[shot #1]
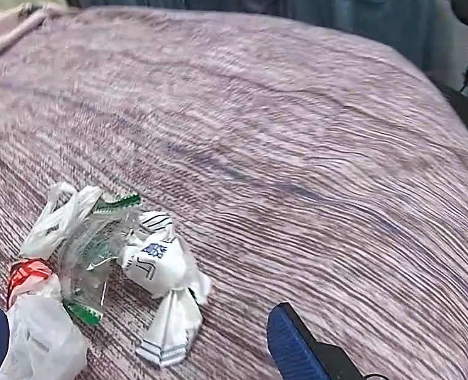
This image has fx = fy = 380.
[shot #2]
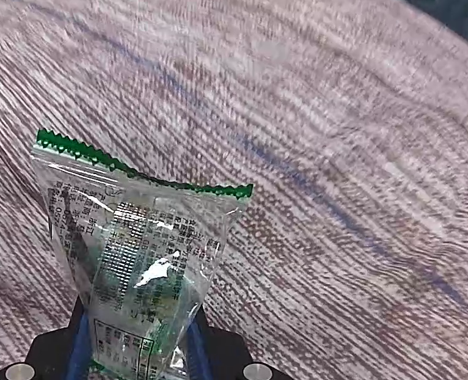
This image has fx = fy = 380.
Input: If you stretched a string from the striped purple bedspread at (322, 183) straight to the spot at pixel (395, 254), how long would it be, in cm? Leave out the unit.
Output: 4.3
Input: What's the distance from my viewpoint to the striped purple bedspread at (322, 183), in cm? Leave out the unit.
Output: 15.8
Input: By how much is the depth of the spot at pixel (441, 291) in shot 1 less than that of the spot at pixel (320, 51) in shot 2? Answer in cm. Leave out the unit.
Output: 4.8
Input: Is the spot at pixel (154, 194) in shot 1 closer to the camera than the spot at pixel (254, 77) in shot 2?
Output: No.
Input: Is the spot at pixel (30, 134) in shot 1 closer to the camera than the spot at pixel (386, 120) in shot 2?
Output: No.
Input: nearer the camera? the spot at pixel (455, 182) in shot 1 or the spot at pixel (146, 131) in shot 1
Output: spot at pixel (455, 182) in shot 1
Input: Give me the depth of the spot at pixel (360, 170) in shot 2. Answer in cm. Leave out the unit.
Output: 16.0
